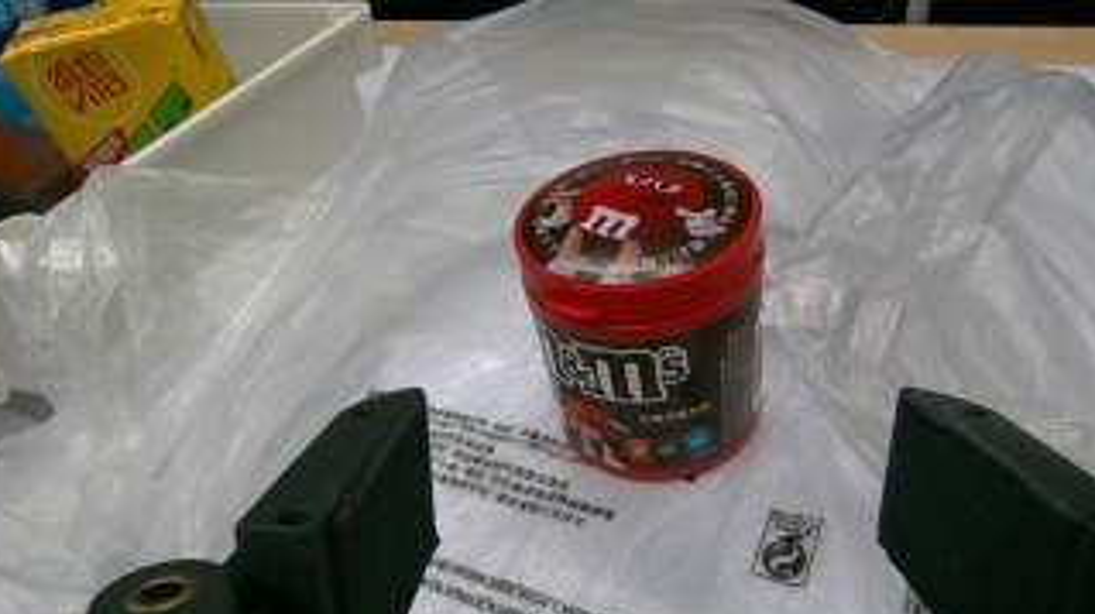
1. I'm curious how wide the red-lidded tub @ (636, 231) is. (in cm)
roughly 5.6 centimetres
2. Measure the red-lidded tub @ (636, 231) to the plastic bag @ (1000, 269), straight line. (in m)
Around 0.082 metres, point to point.
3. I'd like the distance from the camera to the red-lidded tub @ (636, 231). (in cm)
About 18.1 centimetres from the camera.
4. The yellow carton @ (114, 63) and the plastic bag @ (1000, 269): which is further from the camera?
the yellow carton
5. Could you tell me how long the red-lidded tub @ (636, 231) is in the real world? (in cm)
Best guess, 9.2 centimetres.
